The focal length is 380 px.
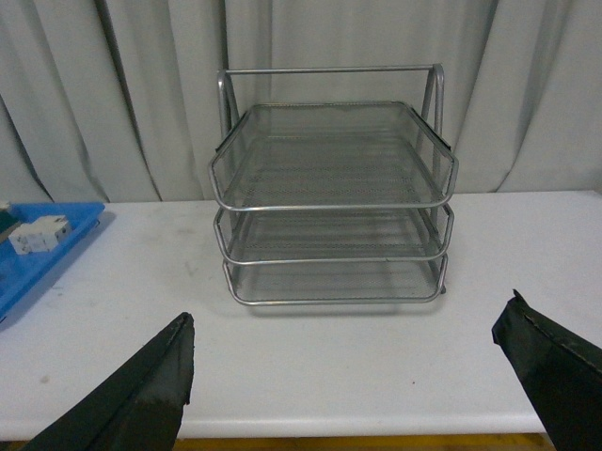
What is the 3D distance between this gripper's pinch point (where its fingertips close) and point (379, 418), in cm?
30.0

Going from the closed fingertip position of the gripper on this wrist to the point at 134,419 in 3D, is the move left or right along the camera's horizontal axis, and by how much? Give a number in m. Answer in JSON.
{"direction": "left", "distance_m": 0.040}

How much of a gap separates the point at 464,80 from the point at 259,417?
58.0cm

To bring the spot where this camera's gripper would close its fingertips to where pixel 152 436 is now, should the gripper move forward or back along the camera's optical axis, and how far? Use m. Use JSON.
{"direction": "back", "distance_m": 0.023}

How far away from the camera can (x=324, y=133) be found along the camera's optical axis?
0.657 metres

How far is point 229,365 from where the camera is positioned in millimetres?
406

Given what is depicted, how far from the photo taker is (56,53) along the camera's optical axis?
56.7 centimetres

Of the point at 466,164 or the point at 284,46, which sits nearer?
the point at 284,46

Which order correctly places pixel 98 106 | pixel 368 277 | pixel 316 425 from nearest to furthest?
pixel 316 425 → pixel 368 277 → pixel 98 106

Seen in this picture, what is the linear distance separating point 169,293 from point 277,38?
41.0cm

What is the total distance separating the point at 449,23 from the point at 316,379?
1.757 feet

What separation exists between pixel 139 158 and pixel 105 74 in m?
0.145

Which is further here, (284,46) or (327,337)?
(284,46)

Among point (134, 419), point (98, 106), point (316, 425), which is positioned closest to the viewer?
point (134, 419)

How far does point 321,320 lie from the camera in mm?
458

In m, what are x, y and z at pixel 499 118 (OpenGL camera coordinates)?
(0.338, 0.190, -0.635)

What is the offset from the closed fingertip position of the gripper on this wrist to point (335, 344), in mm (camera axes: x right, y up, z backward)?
(31, -108, -326)

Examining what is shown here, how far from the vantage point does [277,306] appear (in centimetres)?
48.0

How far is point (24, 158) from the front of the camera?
68.2 centimetres

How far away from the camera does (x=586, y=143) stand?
643 millimetres

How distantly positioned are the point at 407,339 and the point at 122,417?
0.405m

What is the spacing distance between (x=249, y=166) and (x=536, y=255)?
44.9cm

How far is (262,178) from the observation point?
2.147ft

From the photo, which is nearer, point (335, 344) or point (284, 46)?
point (335, 344)

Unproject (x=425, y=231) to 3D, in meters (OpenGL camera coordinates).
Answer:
(0.196, -0.002, -0.589)

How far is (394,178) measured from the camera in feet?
2.092

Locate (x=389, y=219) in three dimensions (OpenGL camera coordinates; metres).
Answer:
(0.149, 0.018, -0.632)
